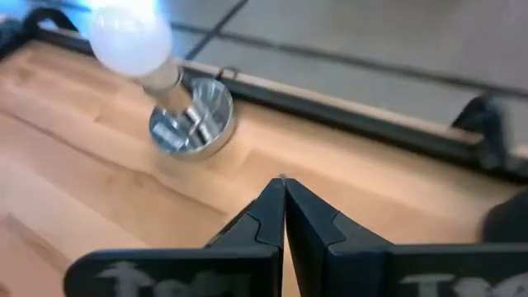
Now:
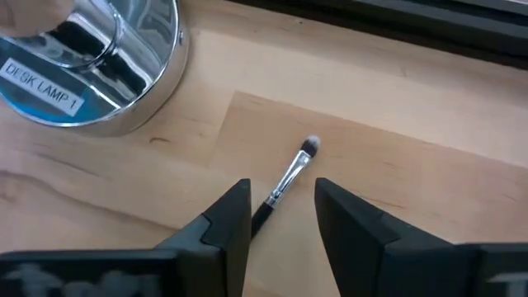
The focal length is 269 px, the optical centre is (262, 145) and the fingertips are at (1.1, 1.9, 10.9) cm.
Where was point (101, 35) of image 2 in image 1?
[197, 117]
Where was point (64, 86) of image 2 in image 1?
[178, 136]
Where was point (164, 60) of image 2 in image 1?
[220, 131]
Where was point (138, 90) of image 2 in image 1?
[204, 143]
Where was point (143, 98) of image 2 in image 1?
[208, 146]
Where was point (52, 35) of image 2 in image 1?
[180, 114]
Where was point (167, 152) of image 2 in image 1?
[215, 172]
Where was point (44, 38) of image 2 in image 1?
[177, 115]
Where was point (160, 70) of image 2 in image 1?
[217, 135]
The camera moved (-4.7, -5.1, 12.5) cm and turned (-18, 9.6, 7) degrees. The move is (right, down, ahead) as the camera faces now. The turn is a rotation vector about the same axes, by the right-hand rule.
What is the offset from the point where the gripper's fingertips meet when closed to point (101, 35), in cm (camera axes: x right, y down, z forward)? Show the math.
Match in image 1: (197, 117)
Lens distortion: small, but the parallax is too slight for a reliable depth
Depth by eye ≈ 11.4 cm
Right of the camera = (x - centre x) × depth / focal length = (101 - 262) × 11.4 / 269 = -6.8 cm
Down from the camera = (y - centre y) × depth / focal length = (35 - 145) × 11.4 / 269 = -4.7 cm
Offset = (right, down, depth) - fingertips = (-6.8, -4.7, 11.4) - (1.1, 1.9, 10.9) = (-7.9, -6.6, 0.5) cm
If I closed now, would that point be between the fingertips? no
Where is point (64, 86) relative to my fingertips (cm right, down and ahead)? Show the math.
Match in image 1: (178, 136)
Lens distortion: small
Without the rotation = (178, 136) rotated by (18, -9.6, -7) degrees = (112, 59)
Disparity in x = 112 - 64 = 48 px
Pixels from centre = 112 - 262 = -150 px
Depth = (focal length × move right - pixels from centre × move ahead) / disparity = (269 × (-4.7) - (-150) × 12.5) / 48 = (-1264.3 - (-1875)) / 48 = 610.7 / 48 = 12.7 cm
Right of the camera = (x - centre x) × depth / focal length = (64 - 262) × 12.7 / 269 = -9.3 cm
Down from the camera = (y - centre y) × depth / focal length = (86 - 145) × 12.7 / 269 = -2.8 cm
Offset = (right, down, depth) - fingertips = (-9.3, -2.8, 12.7) - (1.1, 1.9, 10.9) = (-10.4, -4.7, 1.8) cm
If I closed now, would that point be between the fingertips? no
